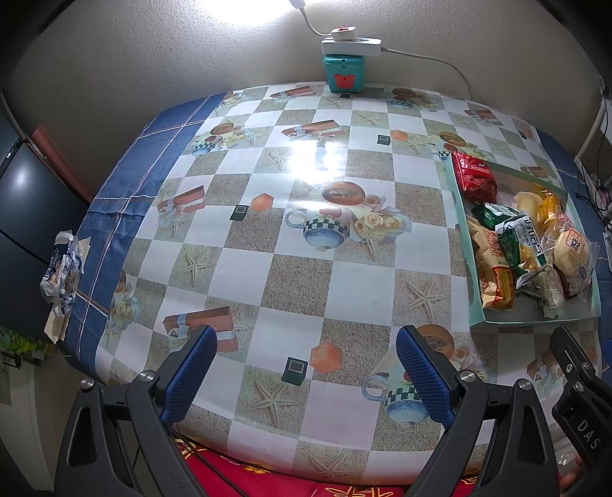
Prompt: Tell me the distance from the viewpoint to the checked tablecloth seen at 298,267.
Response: 25.3 centimetres.

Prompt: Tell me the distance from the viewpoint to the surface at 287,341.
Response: 22.1 centimetres.

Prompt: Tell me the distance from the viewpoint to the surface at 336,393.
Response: 19.2 centimetres.

